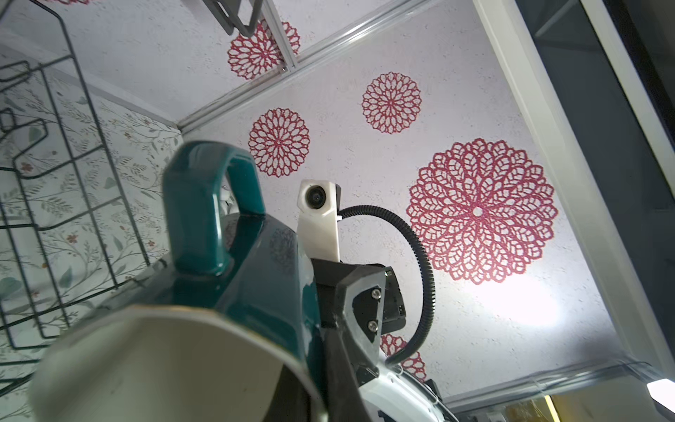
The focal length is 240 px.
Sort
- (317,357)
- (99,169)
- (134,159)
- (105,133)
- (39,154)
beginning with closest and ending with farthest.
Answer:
(317,357) → (39,154) → (99,169) → (105,133) → (134,159)

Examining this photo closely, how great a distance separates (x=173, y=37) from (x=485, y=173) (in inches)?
32.88

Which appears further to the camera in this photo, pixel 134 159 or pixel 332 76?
pixel 332 76

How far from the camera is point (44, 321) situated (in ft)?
1.02

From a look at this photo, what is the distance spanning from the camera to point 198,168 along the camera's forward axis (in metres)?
0.07

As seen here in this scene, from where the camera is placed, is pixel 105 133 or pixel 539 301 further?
pixel 539 301

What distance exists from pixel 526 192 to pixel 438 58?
42.4 centimetres

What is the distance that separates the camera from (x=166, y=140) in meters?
0.68

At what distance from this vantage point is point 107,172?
47.3 cm

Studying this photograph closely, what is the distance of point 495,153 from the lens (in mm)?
653

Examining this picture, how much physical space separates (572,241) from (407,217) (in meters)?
0.42

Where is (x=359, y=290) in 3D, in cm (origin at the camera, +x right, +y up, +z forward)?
(2.8, -5.0, 15.6)

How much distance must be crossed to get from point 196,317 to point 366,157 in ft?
2.30

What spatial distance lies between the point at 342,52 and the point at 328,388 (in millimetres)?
826

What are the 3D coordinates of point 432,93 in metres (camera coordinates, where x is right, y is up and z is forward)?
(0.333, 0.312, 0.679)

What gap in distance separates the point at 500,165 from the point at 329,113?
503mm

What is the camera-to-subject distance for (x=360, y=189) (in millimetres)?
720

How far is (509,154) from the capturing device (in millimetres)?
647

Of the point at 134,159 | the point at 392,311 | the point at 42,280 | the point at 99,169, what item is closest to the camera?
the point at 392,311

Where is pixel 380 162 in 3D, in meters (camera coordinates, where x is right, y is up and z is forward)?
(0.189, 0.132, 0.708)

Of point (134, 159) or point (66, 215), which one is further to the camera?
point (134, 159)

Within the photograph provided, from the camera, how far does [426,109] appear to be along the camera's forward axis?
2.242 ft

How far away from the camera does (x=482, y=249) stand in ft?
2.17
